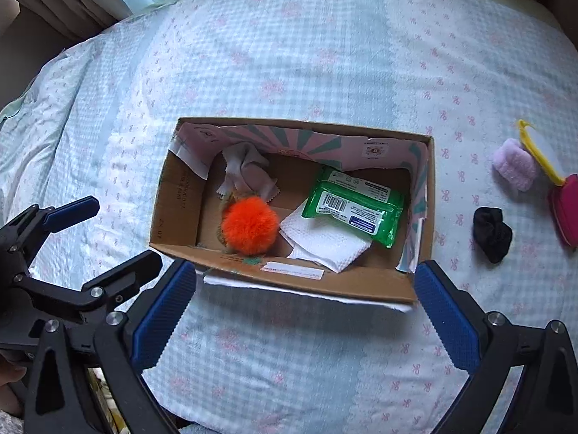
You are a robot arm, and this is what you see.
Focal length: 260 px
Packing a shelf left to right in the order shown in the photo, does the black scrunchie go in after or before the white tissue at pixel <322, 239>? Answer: after
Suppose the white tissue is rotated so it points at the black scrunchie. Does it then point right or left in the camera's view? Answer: right
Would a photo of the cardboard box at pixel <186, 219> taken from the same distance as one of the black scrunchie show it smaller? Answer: no
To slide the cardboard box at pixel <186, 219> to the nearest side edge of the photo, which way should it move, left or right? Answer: left
